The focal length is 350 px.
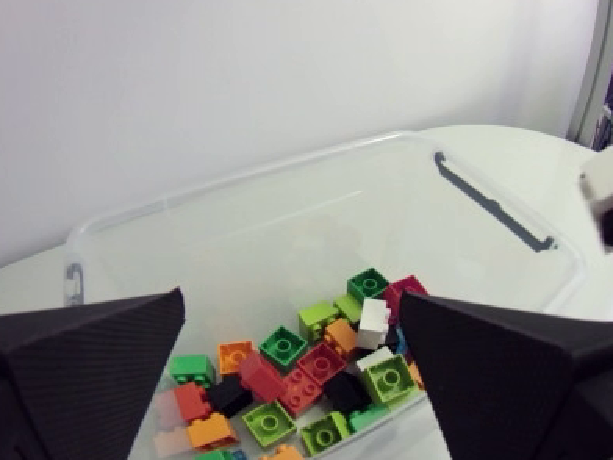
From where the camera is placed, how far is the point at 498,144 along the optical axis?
2.124ft

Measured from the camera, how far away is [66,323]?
2.12 inches

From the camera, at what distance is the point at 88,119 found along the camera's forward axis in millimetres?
368

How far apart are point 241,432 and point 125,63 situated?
1.363 feet

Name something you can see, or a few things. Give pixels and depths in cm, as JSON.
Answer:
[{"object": "bricks", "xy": [304, 379], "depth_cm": 28.2}, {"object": "container", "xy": [272, 221], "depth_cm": 26.0}]

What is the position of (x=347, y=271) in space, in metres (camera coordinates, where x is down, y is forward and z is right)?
(0.040, 0.336, 0.040)

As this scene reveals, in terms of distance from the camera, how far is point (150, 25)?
1.119ft

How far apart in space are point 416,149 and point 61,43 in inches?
15.71

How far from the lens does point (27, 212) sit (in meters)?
0.383

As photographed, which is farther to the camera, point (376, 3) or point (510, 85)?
point (510, 85)

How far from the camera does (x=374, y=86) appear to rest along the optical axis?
0.574 metres

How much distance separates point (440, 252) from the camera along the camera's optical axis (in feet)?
0.975

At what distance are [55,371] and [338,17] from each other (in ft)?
1.775

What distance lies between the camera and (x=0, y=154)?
0.318 metres

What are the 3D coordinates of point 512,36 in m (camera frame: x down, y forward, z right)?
(-0.469, 0.680, 0.522)

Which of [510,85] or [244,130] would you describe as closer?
[244,130]

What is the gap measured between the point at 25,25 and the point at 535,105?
1.271m

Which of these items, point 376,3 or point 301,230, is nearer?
point 301,230
